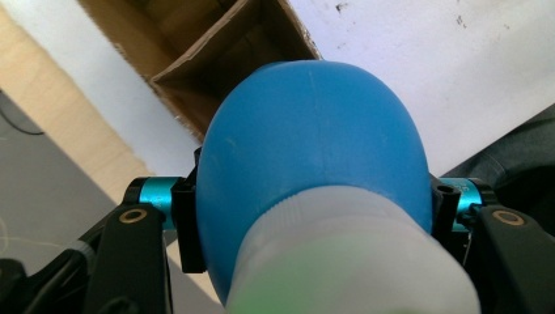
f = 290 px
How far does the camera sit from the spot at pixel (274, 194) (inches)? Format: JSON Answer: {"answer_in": 3.1}
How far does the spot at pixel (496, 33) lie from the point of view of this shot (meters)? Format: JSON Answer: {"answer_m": 0.335}
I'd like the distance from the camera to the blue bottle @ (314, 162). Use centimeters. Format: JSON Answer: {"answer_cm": 7.9}
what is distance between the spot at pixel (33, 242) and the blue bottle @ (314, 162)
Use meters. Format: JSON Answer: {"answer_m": 1.316}
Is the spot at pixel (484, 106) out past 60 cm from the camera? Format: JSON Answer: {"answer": false}
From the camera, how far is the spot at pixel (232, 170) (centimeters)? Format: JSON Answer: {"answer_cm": 8.5}
